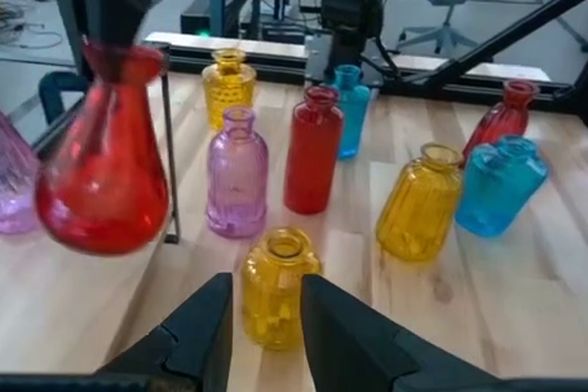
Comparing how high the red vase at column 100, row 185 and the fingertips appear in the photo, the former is higher.
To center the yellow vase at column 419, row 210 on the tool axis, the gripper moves 16 cm to the right and 7 cm down.
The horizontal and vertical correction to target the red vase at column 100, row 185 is 7 cm to the left and 0 cm up.
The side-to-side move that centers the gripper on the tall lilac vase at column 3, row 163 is 20 cm to the left.
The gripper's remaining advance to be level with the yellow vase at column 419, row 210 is 26 cm.
